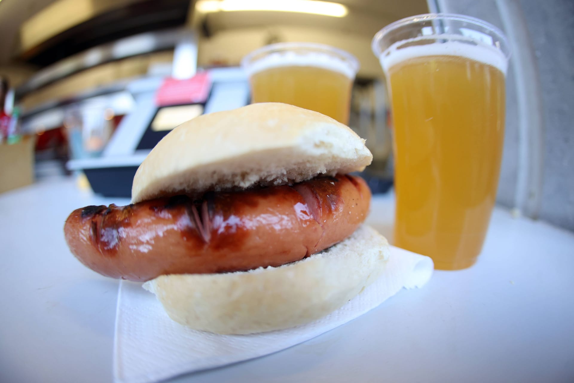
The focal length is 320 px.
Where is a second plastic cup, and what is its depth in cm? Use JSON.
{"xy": [303, 77], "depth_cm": 26.5}
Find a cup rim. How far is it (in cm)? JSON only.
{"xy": [437, 18], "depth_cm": 17.0}
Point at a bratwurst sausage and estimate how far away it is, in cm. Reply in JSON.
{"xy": [217, 229], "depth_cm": 13.1}
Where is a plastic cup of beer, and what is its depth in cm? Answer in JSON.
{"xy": [444, 131], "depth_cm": 18.0}
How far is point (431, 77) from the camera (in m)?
0.18
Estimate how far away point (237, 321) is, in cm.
12.8
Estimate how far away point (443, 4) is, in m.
0.25
